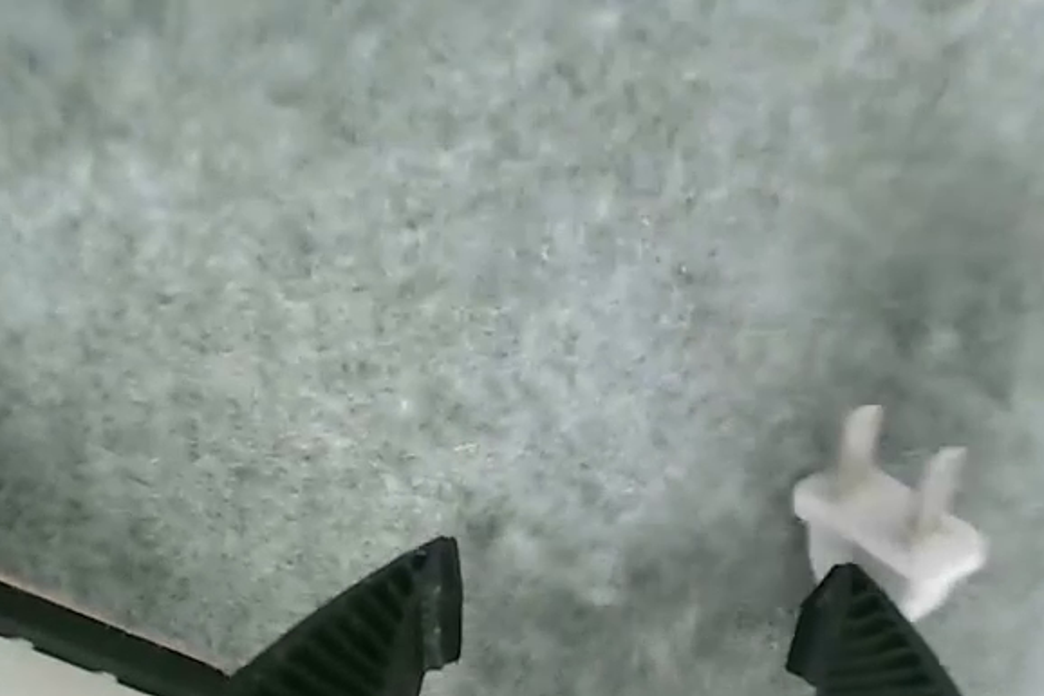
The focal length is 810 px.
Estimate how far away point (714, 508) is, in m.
0.128
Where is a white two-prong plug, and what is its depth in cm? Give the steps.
Location: (884, 519)
Opposite edges: (812, 475), (986, 560)
Apparent span = √((986 - 812)² + (560 - 475)²) = 194 px
Actual span ≈ 2.8 cm
Depth = focal length × actual span / apparent span = 810 × 2.8 / 194 = 11.7 cm
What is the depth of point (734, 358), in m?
0.116
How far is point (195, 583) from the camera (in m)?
0.141
